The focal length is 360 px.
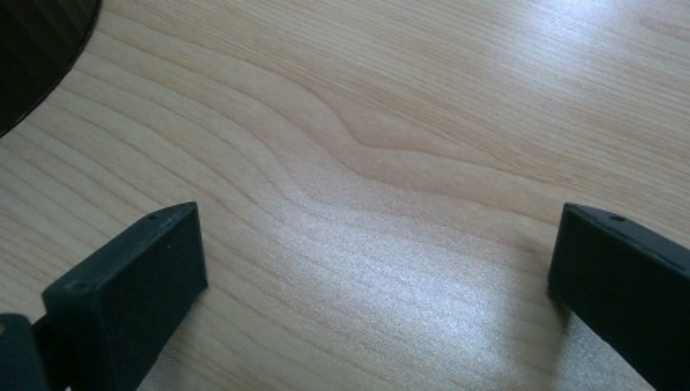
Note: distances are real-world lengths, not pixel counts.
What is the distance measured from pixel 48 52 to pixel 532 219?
172 millimetres

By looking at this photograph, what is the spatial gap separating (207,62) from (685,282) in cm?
14.8

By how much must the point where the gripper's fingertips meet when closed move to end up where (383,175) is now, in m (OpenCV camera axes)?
(0.004, -0.013, 0.003)

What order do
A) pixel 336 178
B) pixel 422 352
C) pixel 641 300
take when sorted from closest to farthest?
pixel 641 300 → pixel 422 352 → pixel 336 178

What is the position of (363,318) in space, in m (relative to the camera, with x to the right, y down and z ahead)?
(0.005, 0.034, 0.098)

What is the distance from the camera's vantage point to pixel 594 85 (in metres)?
0.129

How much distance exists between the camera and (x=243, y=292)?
100 millimetres

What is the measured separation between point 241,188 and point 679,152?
5.73 inches

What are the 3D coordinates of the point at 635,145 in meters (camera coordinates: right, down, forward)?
(0.099, -0.017, 0.119)

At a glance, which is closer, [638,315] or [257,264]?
[638,315]

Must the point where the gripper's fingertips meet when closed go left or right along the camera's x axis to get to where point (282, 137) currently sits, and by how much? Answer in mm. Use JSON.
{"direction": "left", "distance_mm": 30}

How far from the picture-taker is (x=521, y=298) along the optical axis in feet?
0.326

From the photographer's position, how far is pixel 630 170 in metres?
0.115

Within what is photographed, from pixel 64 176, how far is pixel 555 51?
0.181 metres

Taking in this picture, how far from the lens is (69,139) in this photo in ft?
0.395

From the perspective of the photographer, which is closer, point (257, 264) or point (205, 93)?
point (257, 264)

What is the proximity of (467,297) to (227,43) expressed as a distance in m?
0.127

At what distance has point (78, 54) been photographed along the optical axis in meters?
0.135

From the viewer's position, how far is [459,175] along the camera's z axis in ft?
0.377

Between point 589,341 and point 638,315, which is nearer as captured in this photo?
point 638,315

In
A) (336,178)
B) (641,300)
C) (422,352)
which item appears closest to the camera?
(641,300)

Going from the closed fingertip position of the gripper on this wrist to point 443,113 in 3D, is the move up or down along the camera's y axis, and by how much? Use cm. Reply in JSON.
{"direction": "up", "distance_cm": 3.5}

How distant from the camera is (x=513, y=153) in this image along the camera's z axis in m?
0.118

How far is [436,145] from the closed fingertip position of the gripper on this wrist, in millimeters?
33

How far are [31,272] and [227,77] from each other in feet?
0.284

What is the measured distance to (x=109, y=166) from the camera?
4.57 inches

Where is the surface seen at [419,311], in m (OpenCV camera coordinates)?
(0.021, 0.032, 0.098)
